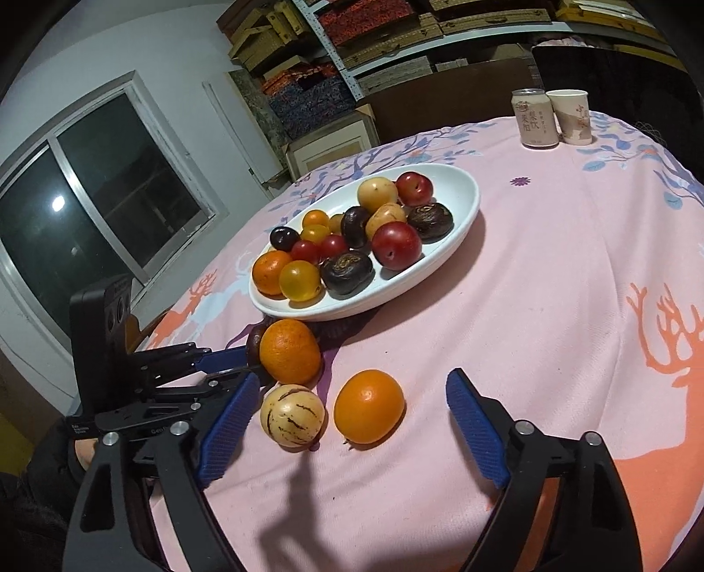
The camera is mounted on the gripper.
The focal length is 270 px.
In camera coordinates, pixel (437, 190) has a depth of 28 centimeters.
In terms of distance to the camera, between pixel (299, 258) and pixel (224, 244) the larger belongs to pixel (224, 244).
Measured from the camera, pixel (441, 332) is 17 centimeters away.
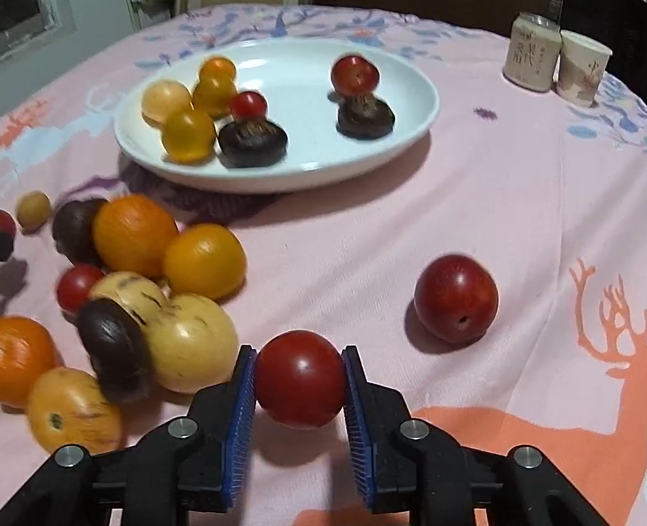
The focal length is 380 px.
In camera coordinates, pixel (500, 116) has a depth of 32 centimeters.
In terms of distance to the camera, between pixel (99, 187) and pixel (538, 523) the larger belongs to pixel (99, 187).
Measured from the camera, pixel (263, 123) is 24 centimeters away.
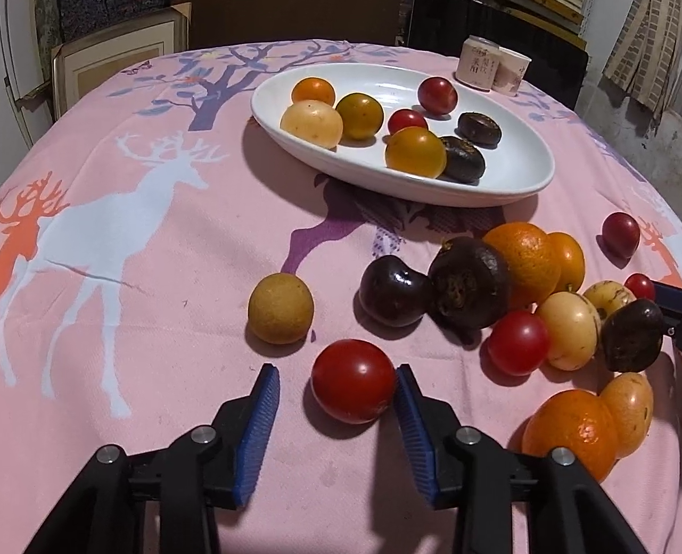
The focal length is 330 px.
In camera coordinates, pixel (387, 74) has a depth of 32 centimeters.
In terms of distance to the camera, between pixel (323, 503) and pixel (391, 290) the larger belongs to pixel (391, 290).
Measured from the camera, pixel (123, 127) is 24 centimeters away.
